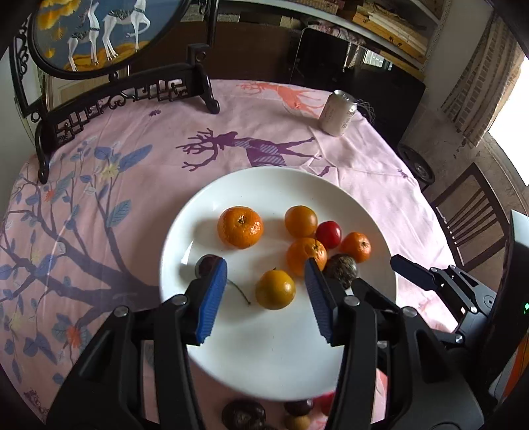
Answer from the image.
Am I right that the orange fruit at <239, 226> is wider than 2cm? yes
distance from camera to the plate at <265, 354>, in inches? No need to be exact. It's 6in away.
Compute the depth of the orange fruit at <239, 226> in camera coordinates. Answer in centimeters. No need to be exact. Somewhere near 19cm.
